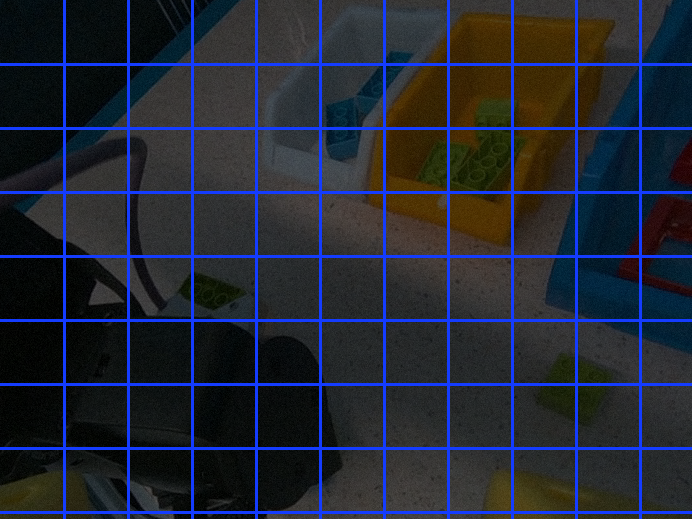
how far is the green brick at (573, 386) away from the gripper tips 282 mm
